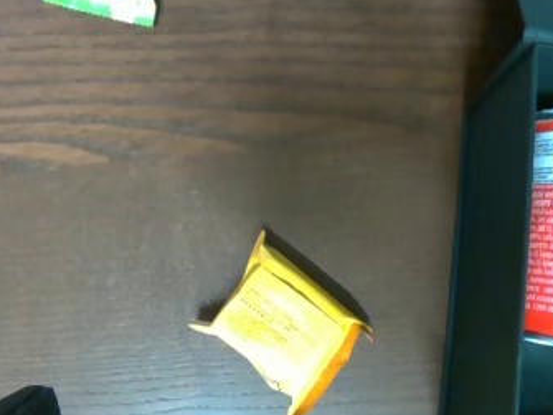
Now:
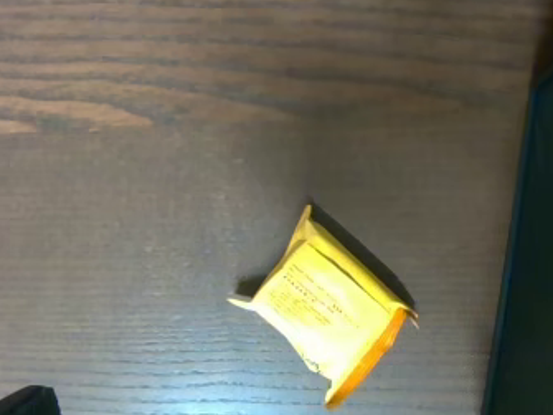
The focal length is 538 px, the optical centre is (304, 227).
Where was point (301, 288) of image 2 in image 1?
[258, 310]
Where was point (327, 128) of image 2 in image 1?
[277, 157]
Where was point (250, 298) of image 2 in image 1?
[210, 323]
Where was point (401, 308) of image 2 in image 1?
[356, 323]
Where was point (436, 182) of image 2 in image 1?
[382, 203]
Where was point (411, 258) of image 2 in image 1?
[363, 276]
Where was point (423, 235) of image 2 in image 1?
[373, 253]
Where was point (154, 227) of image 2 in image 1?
[115, 260]
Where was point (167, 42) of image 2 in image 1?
[121, 82]
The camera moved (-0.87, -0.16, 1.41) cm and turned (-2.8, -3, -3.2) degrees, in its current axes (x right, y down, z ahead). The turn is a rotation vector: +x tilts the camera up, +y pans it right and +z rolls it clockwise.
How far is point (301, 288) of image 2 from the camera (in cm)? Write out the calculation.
Match in image 1: (258, 310)
Lens distortion: small
Without the rotation = (258, 310) rotated by (2.8, 3, 3.2) degrees = (283, 281)
Parallax in x = 283 - 301 = -18 px
Pixels from centre = 283 - 304 = -21 px
Depth = (focal length · move right - pixels from centre · move ahead) / parallax = (538 · (-0.87) - (-21) · 1.41) / (-18) = (-468.06 - (-29.61)) / (-18) = -438.45 / (-18) = 24.4 cm
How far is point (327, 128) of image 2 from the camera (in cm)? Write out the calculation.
Match in image 1: (277, 157)
Lens distortion: small
Without the rotation = (277, 157) rotated by (2.8, 3, 3.2) degrees = (310, 130)
Parallax in x = 310 - 327 = -17 px
Pixels from centre = 310 - 304 = 6 px
Depth = (focal length · move right - pixels from centre · move ahead) / parallax = (538 · (-0.87) - 6 · 1.41) / (-17) = (-468.06 - 8.46) / (-17) = -476.52 / (-17) = 28.0 cm
